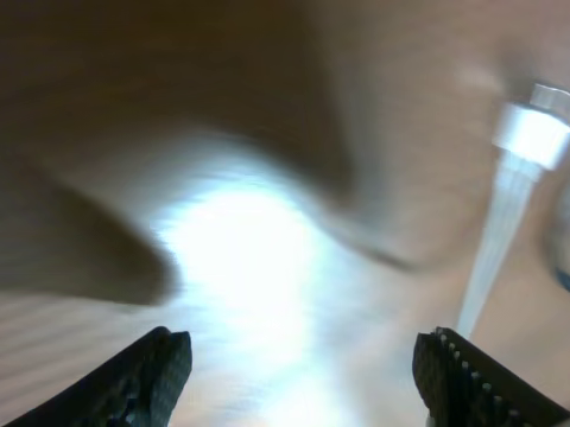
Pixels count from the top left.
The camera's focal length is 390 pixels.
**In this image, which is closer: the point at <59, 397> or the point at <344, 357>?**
the point at <59, 397>

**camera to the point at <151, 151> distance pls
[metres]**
0.085 m

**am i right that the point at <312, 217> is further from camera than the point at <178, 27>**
yes

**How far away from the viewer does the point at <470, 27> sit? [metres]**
0.090 m

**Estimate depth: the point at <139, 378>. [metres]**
0.077 m

